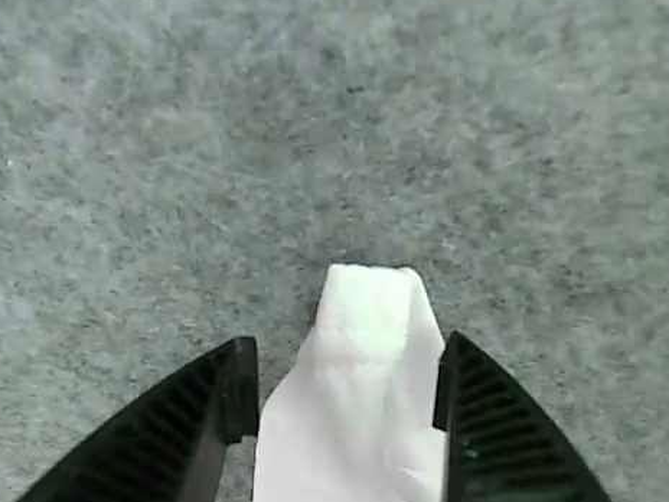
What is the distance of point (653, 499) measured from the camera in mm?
160

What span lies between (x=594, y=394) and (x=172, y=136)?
0.10m

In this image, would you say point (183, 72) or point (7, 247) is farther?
point (7, 247)

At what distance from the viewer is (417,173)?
116 mm

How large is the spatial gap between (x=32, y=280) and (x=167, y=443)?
2.37 inches

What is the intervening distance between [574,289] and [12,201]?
0.11m

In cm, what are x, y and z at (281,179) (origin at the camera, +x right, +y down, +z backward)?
(-1.0, -1.3, -11.9)

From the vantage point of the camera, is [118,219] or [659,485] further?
[659,485]

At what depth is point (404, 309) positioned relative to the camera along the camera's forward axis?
0.431 feet

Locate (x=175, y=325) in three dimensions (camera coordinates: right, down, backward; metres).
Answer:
(-0.035, 0.016, -0.141)

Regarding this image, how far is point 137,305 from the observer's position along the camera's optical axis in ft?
0.45

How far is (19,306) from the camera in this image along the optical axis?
14.2 centimetres

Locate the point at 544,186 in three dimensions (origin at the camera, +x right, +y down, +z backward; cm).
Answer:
(3.6, -1.1, -11.6)

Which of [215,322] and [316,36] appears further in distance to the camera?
[215,322]

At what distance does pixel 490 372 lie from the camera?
117 millimetres

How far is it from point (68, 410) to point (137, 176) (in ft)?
0.24

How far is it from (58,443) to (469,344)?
111mm

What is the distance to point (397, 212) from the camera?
121mm

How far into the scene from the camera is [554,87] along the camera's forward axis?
106mm

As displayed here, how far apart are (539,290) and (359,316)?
0.113 ft

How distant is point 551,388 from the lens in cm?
14.3

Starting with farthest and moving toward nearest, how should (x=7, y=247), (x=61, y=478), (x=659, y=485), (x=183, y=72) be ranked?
(x=659, y=485) > (x=7, y=247) > (x=183, y=72) > (x=61, y=478)

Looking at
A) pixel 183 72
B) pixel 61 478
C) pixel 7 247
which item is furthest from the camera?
pixel 7 247
